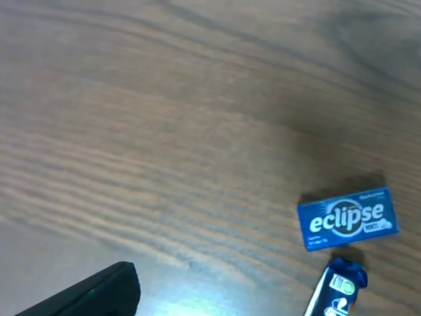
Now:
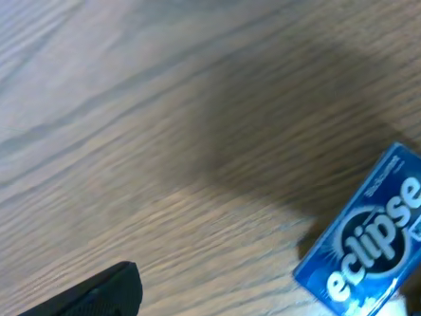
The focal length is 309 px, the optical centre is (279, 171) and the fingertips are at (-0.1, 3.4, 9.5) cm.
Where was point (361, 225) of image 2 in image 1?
[347, 207]
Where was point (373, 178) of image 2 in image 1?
[367, 193]
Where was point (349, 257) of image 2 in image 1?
[331, 216]
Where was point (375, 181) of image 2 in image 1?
[367, 195]
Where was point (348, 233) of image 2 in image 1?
[338, 206]
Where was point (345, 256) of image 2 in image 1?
[329, 214]
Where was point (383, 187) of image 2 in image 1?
[369, 199]
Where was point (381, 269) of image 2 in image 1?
[341, 230]
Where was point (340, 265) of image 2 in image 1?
[325, 216]
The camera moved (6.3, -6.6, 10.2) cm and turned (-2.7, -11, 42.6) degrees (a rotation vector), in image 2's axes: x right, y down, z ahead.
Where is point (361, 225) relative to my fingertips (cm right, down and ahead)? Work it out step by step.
Same point in image 1: (347, 207)
Lens distortion: small
With the camera's turn undone = (347, 207) rotated by (2.7, 11, -42.6) degrees = (409, 114)
Disparity in y = 114 - 225 = -111 px
Pixels from centre = 114 - 171 = -57 px
Depth = (focal length * move down - pixels from centre * move ahead) / disparity = (309 * (-6.6) - (-57) * 10.2) / (-111) = (-2039.4 - (-581.4)) / (-111) = -1458 / (-111) = 13.1 cm
Right of the camera = (x - centre x) * depth / focal length = (361 - 279) * 13.1 / 309 = 3.5 cm
Down from the camera = (y - centre y) * depth / focal length = (225 - 171) * 13.1 / 309 = 2.3 cm
From the fingertips = (right, down, depth) - fingertips = (3.5, 2.3, 13.1) - (-0.1, 3.4, 9.5) = (3.6, -1.1, 3.6) cm
Would the fingertips close on that exact spot? no
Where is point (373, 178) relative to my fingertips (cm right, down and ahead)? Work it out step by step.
Same point in image 1: (367, 193)
Lens distortion: small
With the camera's turn undone = (367, 193) rotated by (2.7, 11, -42.6) degrees = (416, 88)
Disparity in y = 88 - 178 = -90 px
Pixels from centre = 88 - 171 = -83 px
Depth = (focal length * move down - pixels from centre * move ahead) / disparity = (309 * (-6.6) - (-83) * 10.2) / (-90) = (-2039.4 - (-846.6)) / (-90) = -1192.8 / (-90) = 13.3 cm
Right of the camera = (x - centre x) * depth / focal length = (373 - 279) * 13.3 / 309 = 4.0 cm
Down from the camera = (y - centre y) * depth / focal length = (178 - 171) * 13.3 / 309 = 0.3 cm
From the fingertips = (right, down, depth) - fingertips = (4.0, 0.3, 13.3) - (-0.1, 3.4, 9.5) = (4.1, -3.1, 3.8) cm
Would the fingertips close on that exact spot? no
